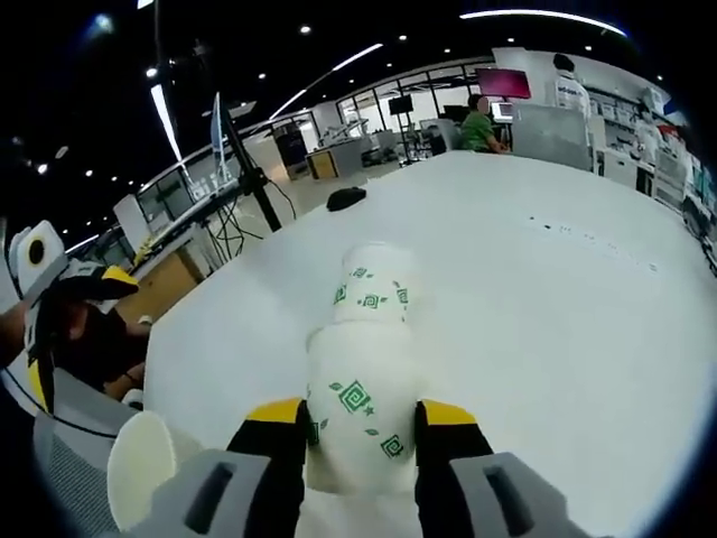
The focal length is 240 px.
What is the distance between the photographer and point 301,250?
0.399 m

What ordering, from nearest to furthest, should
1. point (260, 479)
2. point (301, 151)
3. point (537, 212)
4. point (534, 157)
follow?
point (260, 479)
point (537, 212)
point (534, 157)
point (301, 151)

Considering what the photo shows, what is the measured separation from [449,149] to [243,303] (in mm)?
2235

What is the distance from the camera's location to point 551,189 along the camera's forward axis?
14.40 inches

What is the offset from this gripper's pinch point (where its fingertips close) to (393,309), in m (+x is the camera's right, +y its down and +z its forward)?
(0.009, -0.042, 0.014)

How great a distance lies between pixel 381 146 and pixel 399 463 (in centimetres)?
534.0

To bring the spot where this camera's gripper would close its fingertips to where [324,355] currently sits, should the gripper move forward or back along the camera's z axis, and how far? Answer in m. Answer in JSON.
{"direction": "back", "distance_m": 0.019}

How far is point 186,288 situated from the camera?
4.798 feet

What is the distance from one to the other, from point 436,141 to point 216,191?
3.731 meters

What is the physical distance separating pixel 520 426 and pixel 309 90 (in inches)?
243.56

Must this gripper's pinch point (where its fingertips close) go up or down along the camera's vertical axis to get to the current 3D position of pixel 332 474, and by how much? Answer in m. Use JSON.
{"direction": "down", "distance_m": 0.023}

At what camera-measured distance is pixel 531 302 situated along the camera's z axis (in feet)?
0.601

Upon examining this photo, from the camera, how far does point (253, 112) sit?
4.115m

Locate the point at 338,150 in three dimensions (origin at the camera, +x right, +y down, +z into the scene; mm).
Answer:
(-423, -2759, 4167)

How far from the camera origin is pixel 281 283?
32.9 centimetres

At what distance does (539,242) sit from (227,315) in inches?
17.63

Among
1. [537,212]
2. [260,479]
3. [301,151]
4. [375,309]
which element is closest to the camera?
[260,479]

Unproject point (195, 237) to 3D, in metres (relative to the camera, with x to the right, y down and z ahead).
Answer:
(-1.241, -0.383, 1.439)

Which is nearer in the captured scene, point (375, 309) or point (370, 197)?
point (375, 309)

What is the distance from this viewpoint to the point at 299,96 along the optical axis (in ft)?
13.711

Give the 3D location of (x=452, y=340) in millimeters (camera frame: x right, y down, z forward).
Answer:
(77, 44, 183)

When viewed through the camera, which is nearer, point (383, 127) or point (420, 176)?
point (420, 176)

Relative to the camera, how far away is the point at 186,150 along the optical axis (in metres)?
3.838

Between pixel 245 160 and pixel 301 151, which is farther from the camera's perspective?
pixel 301 151

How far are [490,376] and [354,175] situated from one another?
4.798 m

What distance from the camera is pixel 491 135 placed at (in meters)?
1.575

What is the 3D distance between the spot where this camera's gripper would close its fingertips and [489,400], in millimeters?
82
